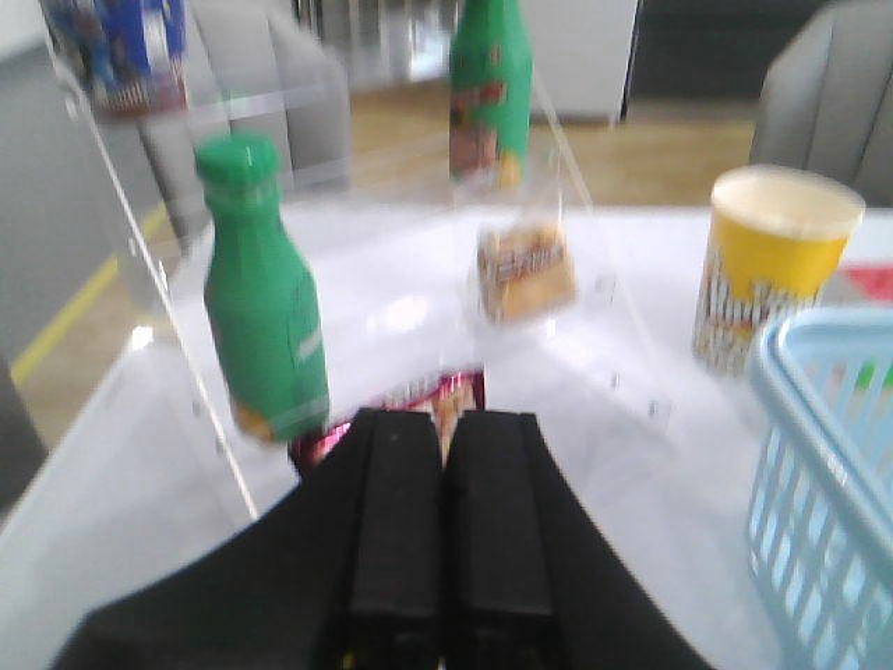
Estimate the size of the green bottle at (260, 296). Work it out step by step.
True span ≈ 19.1 cm
Opposite edges: (223, 135), (293, 437)
Apparent span = √((293 − 223)² + (437 − 135)²) = 310 px
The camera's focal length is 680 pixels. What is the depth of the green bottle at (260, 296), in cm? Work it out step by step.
Depth = focal length × true span ÷ apparent span = 680 × 19.1 ÷ 310 = 41.9 cm
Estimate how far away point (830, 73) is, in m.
1.554
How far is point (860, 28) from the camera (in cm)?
151.7
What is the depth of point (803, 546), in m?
0.403
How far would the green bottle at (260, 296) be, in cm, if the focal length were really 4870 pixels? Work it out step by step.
Depth = focal length × true span ÷ apparent span = 4870 × 19.1 ÷ 310 = 300.1 cm
